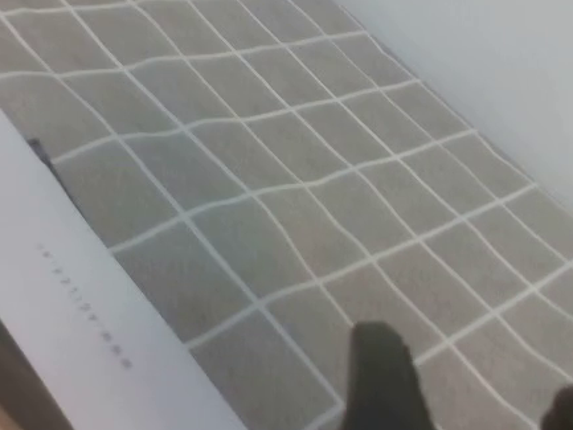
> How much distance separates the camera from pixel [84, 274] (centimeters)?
25.9
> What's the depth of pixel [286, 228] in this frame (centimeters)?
34.7
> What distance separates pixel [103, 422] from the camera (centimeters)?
22.3
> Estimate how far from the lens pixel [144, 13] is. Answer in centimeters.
42.3
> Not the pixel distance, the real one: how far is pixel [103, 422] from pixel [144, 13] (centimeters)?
26.1
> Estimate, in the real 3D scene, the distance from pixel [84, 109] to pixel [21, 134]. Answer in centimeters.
3.8
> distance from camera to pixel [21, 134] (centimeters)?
31.3
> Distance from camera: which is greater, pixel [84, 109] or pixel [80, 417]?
pixel [84, 109]
